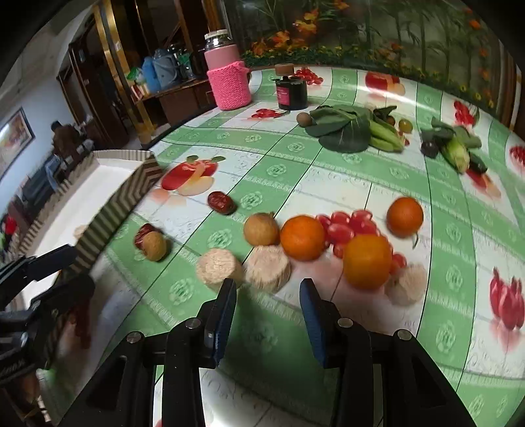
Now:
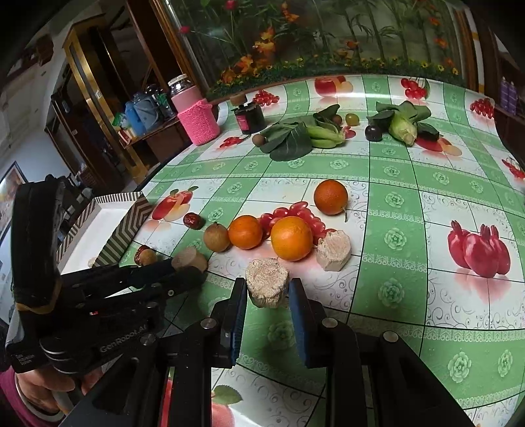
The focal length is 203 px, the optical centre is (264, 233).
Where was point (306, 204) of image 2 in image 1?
[370, 214]
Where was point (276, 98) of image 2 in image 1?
[320, 79]
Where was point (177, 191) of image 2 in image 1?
[196, 158]
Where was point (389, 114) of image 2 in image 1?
[449, 135]
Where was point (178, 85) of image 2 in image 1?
[215, 40]
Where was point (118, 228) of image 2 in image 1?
[116, 193]
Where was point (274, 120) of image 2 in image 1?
[315, 102]
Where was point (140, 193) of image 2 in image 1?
[150, 153]
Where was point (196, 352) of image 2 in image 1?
on the gripper
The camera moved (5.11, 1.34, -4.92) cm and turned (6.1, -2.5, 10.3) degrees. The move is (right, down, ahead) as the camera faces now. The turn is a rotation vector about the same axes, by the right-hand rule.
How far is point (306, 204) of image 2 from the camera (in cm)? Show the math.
Match in image 1: (370, 214)
Lens distortion: too large to triangulate
Depth by eye ≈ 20.2 cm
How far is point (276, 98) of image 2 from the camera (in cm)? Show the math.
Match in image 1: (320, 79)
Lens distortion: too large to triangulate
Depth by eye ≈ 43.9 cm
